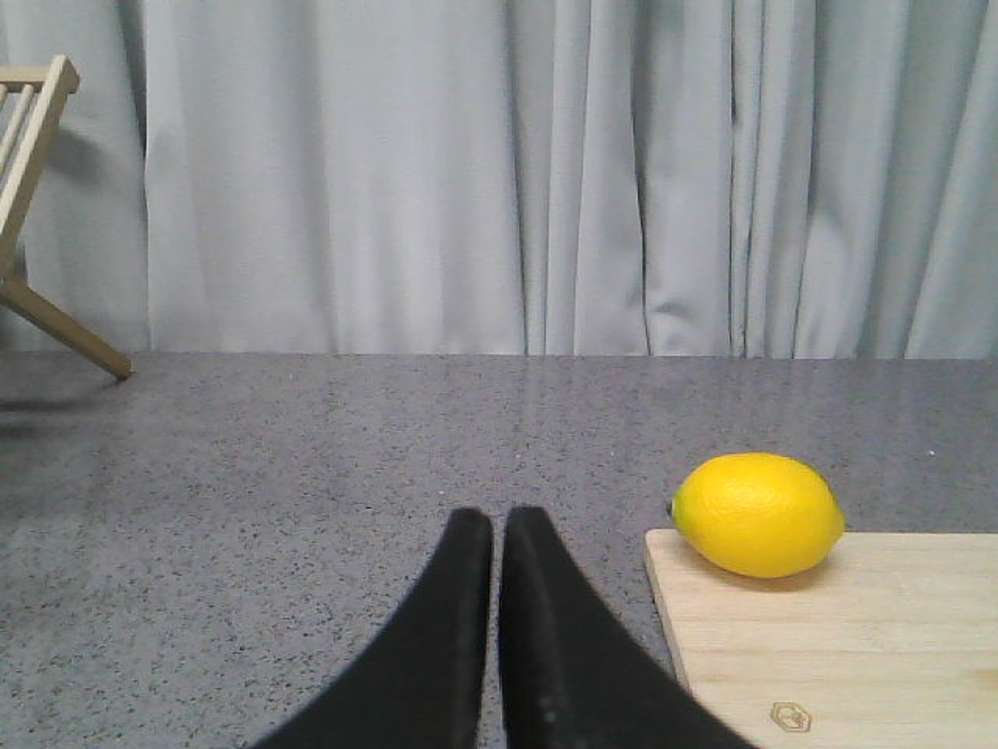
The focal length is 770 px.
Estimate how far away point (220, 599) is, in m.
0.429
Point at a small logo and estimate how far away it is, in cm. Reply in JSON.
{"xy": [788, 717], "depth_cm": 33.8}
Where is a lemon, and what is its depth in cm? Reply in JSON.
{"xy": [760, 514], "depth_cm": 39.6}
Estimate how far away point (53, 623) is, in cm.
41.1
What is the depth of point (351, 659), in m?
0.390
